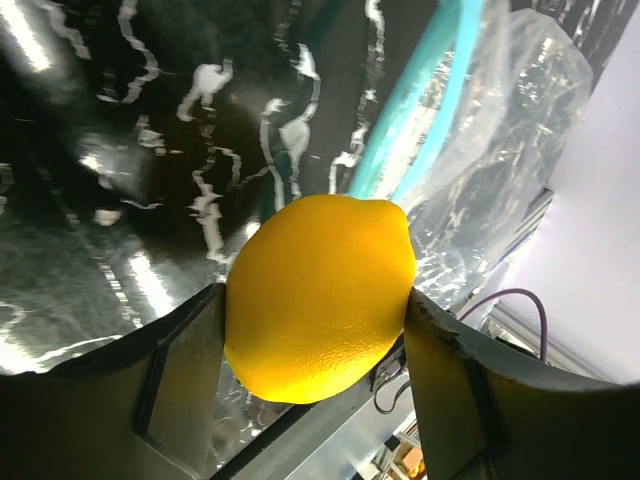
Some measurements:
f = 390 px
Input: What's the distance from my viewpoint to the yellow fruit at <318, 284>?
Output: 12.1 centimetres
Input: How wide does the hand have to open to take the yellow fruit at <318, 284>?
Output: 6.0 centimetres
